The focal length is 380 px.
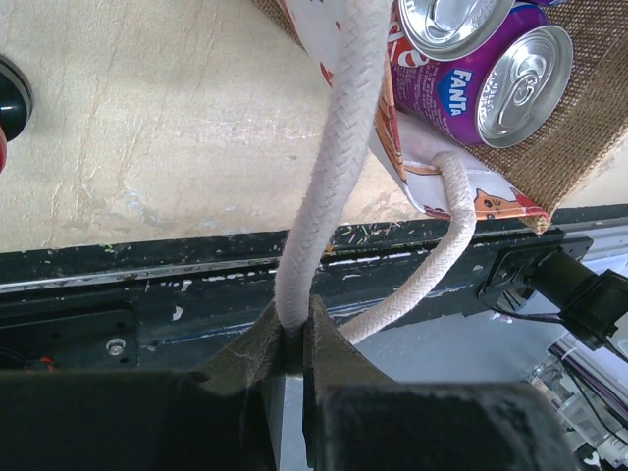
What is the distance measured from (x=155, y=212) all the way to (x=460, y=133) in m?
0.193

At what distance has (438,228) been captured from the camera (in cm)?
40.0

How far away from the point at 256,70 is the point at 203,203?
95 millimetres

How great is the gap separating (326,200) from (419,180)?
0.089 metres

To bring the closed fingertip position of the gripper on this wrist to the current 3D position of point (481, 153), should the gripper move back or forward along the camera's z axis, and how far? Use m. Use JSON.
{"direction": "forward", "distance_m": 0.049}

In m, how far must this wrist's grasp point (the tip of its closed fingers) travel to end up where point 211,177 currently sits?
0.141

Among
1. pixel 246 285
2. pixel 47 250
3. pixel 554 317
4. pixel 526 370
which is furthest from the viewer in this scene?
pixel 526 370

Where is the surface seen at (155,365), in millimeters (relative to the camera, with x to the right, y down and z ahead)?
(-139, 108, 322)

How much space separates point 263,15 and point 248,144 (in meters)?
0.077

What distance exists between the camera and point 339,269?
0.362 metres

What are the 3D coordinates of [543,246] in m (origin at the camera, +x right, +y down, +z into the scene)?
(0.296, 0.010, 0.499)

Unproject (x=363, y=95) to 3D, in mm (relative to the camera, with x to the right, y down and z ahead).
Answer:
(8, -27, 71)

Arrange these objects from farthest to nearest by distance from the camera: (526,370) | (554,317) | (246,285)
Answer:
(526,370) > (554,317) > (246,285)

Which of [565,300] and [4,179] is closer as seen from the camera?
[4,179]

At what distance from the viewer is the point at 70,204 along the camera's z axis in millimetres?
226

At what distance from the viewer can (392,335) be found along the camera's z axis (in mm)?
470

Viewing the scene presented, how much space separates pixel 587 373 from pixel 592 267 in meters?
0.259

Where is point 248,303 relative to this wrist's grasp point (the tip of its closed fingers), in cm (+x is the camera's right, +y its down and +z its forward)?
(-5.4, 3.2, 18.8)

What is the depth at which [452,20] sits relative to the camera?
0.133m

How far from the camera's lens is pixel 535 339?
0.711 m

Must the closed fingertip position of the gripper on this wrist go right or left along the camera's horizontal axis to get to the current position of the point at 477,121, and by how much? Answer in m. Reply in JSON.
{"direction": "right", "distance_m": 0.078}

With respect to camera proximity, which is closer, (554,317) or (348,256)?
(348,256)

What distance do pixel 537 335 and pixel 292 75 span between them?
690 mm

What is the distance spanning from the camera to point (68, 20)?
0.583 feet

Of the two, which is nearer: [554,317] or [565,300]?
[565,300]

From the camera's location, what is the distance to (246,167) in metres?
0.262

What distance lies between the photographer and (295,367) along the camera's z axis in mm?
119
